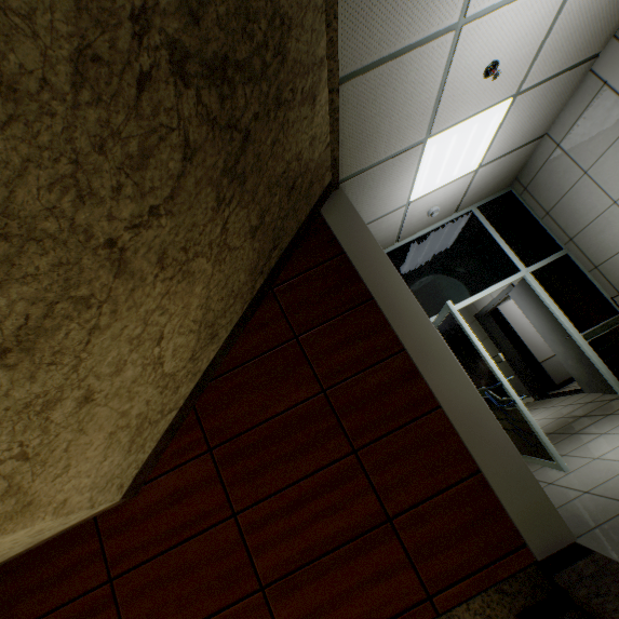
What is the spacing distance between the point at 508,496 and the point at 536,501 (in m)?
0.18

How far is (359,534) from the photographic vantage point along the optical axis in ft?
7.79

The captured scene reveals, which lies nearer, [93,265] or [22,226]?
[22,226]

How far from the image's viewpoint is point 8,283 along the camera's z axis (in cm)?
108

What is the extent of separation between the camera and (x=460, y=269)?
16.7ft

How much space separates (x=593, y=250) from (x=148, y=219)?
17.9 feet

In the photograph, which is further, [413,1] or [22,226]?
[413,1]

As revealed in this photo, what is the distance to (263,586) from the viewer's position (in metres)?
2.31

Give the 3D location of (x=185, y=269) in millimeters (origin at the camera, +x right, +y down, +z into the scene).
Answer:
(-673, -212, 1856)

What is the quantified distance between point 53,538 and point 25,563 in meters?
0.26

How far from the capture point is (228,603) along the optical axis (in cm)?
229

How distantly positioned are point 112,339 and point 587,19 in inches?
175

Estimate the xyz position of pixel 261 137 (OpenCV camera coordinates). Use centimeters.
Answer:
(-26, -94, 194)

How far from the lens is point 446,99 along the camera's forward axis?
10.2 ft

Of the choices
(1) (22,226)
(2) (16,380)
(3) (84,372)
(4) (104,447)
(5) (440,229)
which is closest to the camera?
(1) (22,226)

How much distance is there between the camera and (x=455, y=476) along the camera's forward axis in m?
2.45

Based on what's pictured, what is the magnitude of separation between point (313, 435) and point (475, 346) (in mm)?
2191

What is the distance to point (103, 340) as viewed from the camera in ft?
5.10

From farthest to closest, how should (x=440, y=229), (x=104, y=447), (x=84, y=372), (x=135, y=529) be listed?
1. (x=440, y=229)
2. (x=135, y=529)
3. (x=104, y=447)
4. (x=84, y=372)

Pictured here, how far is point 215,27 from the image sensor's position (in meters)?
1.35

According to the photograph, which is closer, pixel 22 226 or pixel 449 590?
pixel 22 226

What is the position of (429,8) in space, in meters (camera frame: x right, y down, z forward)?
(0.76, -1.92, 2.31)

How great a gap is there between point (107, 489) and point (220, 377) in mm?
1071
